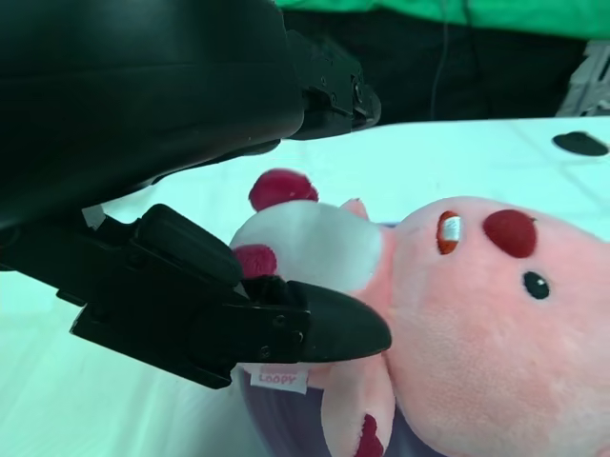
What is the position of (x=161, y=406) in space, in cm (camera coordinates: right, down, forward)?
(-8.2, 9.8, 20.6)

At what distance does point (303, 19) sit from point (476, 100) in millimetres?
371

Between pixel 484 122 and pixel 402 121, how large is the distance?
0.274 meters

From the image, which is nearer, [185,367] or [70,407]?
[185,367]

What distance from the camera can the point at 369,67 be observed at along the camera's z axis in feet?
2.303

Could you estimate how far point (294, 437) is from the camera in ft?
0.613

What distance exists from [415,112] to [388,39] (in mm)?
150

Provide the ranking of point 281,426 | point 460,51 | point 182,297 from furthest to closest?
point 460,51, point 281,426, point 182,297

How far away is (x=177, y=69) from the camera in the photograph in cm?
6.2

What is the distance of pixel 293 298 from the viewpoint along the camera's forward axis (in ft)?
0.369

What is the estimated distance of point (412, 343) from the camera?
0.140 meters

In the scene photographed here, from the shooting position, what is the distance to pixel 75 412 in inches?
8.00

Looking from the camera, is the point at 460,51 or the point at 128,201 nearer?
the point at 128,201

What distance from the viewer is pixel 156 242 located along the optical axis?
0.087 m

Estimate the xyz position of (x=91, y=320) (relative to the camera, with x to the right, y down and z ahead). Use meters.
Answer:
(-0.048, 0.020, 0.082)

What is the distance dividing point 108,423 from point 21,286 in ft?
0.440

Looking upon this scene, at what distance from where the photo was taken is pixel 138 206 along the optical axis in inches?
13.65

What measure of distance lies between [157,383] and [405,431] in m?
0.139

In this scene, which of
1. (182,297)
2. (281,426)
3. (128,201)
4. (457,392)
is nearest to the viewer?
(182,297)

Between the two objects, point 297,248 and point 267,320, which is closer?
point 267,320

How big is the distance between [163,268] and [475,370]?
0.104m

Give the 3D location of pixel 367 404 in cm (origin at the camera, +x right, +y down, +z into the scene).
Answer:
(1.9, 6.0, 12.8)

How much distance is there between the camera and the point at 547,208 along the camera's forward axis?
34.7cm
